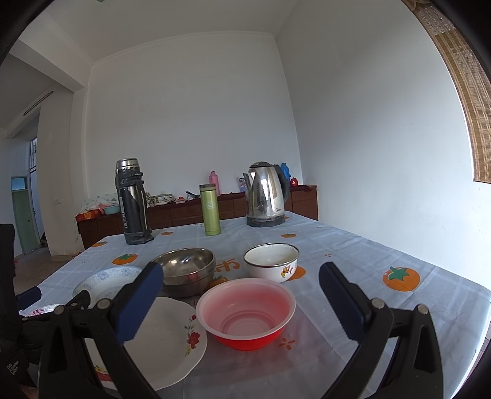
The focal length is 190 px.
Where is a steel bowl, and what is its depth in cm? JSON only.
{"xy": [176, 265], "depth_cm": 35.0}
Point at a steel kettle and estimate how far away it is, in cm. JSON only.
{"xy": [266, 183], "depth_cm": 71.1}
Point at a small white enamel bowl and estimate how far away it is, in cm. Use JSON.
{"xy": [275, 266], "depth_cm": 29.4}
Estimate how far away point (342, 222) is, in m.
2.053
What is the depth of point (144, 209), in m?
0.644
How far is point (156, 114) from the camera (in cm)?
241.8
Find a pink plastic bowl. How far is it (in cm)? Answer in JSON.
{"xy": [244, 313], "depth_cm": 23.7}
